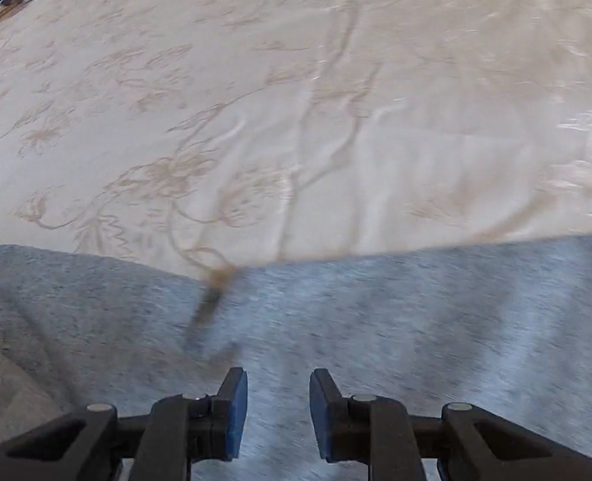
Q: What is the range offset of point x=587, y=124 behind point x=159, y=464, in meters? Just the number.
A: 0.220
Q: Depth of point x=493, y=319 from the viewer, in meters? Just the number.
A: 0.214
Q: Range to point x=363, y=126, in meters? Just the number.
A: 0.312
Q: Next, the distance between point x=587, y=124 and point x=512, y=186. [meters] Just the number.
A: 0.111
Q: Estimate how far from the lens point x=280, y=473 is. [meters] Just the number.
A: 0.184
Q: How far are point x=84, y=435 and point x=363, y=126 from each other, in meters? Just the number.
A: 0.285
Q: Is point x=512, y=186 farther from the camera than point x=84, y=435, or is it the other way around?
A: point x=512, y=186
